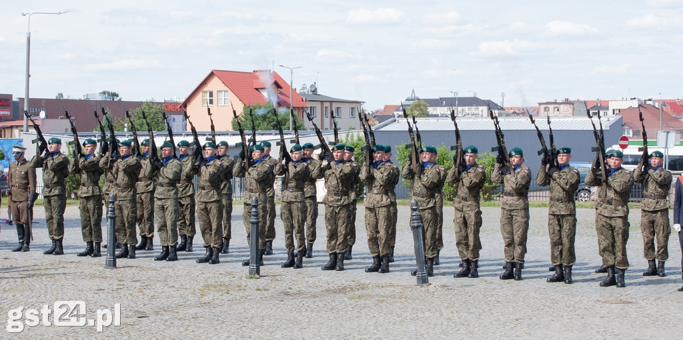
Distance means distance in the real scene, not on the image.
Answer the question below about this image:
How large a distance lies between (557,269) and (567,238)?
0.44 m

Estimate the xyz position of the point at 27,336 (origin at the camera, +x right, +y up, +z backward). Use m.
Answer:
(-2.86, -1.51, -6.94)

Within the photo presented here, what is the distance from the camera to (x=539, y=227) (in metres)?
17.1

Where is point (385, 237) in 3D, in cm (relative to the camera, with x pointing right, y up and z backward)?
(62, -94, -1070)

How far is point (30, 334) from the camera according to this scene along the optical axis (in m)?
7.03

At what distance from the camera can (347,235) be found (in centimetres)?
1102

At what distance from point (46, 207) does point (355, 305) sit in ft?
22.3

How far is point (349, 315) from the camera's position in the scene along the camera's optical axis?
25.5 feet

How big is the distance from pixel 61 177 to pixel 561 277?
8174mm

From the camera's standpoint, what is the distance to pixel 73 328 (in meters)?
7.27

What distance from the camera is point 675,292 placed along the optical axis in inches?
358

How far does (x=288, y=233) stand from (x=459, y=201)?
274cm

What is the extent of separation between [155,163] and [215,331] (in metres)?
5.78

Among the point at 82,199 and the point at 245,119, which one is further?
the point at 245,119

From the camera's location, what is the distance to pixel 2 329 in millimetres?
7176

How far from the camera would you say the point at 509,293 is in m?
8.95

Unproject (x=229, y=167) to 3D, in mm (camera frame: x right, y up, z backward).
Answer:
(-1768, 47, -12000)

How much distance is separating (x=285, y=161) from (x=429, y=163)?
2430 millimetres

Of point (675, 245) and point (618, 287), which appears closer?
point (618, 287)

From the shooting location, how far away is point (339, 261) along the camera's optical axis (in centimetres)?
1092

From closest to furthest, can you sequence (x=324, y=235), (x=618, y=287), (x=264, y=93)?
1. (x=618, y=287)
2. (x=324, y=235)
3. (x=264, y=93)

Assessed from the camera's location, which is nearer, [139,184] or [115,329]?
[115,329]

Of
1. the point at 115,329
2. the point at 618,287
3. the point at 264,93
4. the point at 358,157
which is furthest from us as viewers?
the point at 264,93
